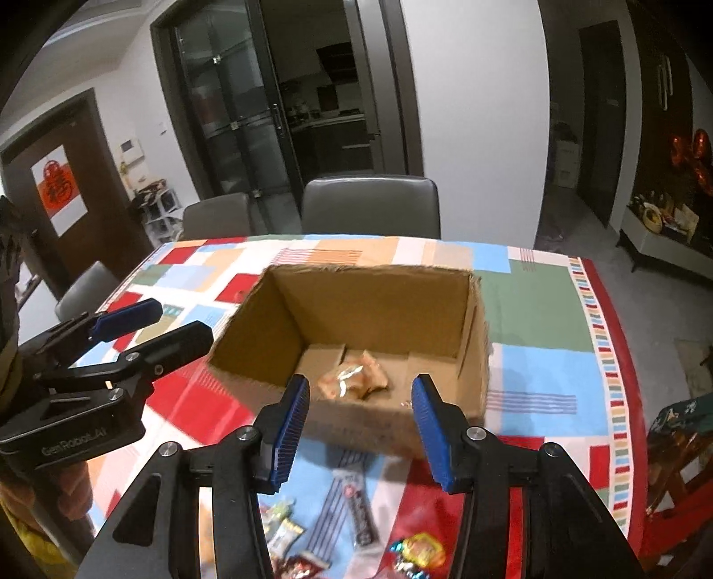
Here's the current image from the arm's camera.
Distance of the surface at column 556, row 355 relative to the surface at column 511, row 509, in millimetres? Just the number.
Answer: 227
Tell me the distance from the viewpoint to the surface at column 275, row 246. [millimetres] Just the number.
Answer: 668
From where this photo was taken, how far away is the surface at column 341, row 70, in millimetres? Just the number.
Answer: 2527
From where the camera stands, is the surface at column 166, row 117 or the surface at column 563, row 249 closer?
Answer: surface at column 166, row 117
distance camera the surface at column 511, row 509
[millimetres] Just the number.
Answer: 202
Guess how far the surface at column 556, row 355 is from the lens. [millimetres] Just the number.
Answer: 323
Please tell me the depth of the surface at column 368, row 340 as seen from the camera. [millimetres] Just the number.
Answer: 363
